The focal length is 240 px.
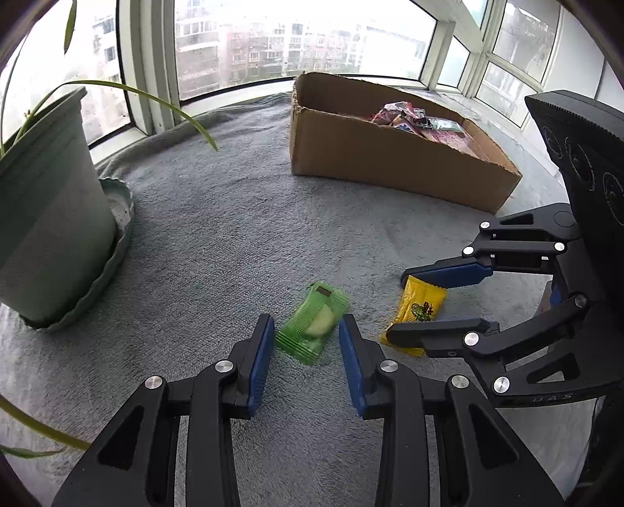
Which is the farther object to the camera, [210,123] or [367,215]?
[210,123]

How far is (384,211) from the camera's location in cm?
19.0

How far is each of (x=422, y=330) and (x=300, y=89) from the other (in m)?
0.279

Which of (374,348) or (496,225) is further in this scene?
(496,225)

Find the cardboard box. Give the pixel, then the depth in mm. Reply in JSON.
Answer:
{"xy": [390, 156], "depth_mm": 177}

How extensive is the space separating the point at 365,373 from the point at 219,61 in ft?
1.284

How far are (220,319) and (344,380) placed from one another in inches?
2.95

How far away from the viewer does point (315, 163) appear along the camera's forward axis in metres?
0.191

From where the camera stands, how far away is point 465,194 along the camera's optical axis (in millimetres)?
203

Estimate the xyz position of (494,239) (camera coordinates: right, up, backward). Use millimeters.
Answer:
(124, 13, -123)

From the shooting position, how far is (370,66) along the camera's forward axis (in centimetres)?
44.5

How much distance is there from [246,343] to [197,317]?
4.4 centimetres

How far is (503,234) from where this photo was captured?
0.381 feet

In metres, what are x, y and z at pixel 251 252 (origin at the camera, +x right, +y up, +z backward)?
(-0.036, 0.004, -0.152)

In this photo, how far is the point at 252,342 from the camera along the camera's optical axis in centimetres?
9.5

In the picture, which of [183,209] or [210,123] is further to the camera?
[210,123]

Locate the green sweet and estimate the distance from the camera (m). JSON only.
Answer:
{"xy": [312, 324], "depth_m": 0.126}

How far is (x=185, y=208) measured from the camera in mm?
168

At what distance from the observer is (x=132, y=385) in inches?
3.65
